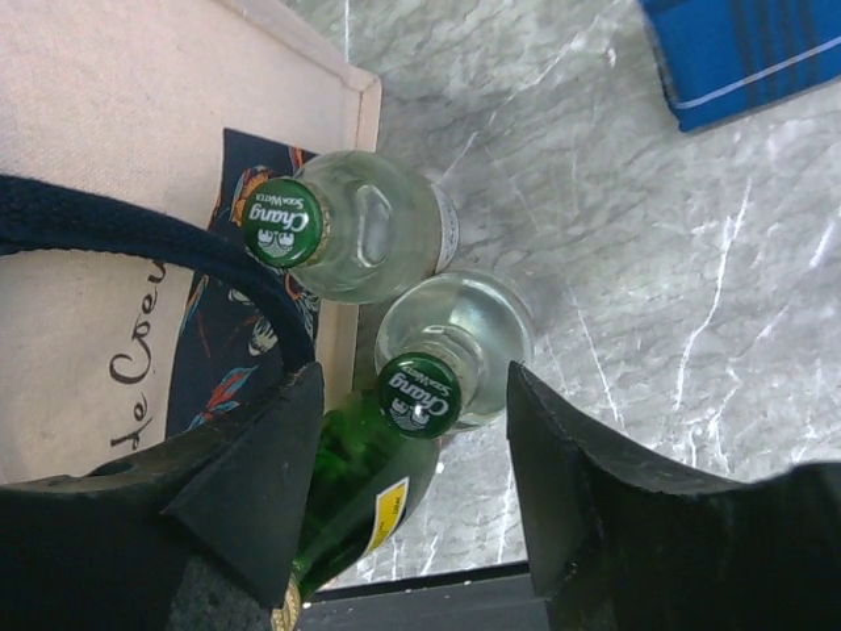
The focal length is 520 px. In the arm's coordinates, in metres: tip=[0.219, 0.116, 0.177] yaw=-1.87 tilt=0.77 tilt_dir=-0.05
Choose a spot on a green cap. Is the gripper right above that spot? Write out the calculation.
Green cap: at (418, 391)
Going straight down, the gripper lands at: (415, 373)
Offset right in the image ≈ 0.001 m
Offset up in the image ≈ -0.005 m
Image right, in the arm's axes = (cos(yaw), sin(yaw)) = (cos(-1.87), sin(-1.87)) = (-0.295, -0.956)
Image up, in the arm's axes = (-sin(yaw), cos(yaw)) = (0.956, -0.295)
Move = offset right · image right + offset up · image up = 0.001 · (-0.295, -0.956) + (-0.005) · (0.956, -0.295) = (-0.005, 0.001) m
New position = tip + move = (0.219, 0.116) + (-0.005, 0.001) = (0.214, 0.117) m
Distance to move = √((-0.005)² + 0.001²) = 0.005 m
Lined up (within 0.02 m)? 0.005 < 0.02, so yes
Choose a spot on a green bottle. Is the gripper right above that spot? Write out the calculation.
Green bottle: at (372, 473)
Going straight down, the gripper lands at: (415, 373)
Offset right in the image ≈ -0.038 m
Offset up in the image ≈ -0.064 m
Image right, in the arm's axes = (cos(yaw), sin(yaw)) = (cos(-1.87), sin(-1.87)) = (-0.295, -0.956)
Image up, in the arm's axes = (-sin(yaw), cos(yaw)) = (0.956, -0.295)
Move = offset right · image right + offset up · image up = -0.038 · (-0.295, -0.956) + (-0.064) · (0.956, -0.295) = (-0.050, 0.055) m
New position = tip + move = (0.219, 0.116) + (-0.050, 0.055) = (0.169, 0.171) m
Distance to move = √((-0.050)² + 0.055²) = 0.074 m
Lined up (within 0.02 m)? 0.074 ≥ 0.02, so no
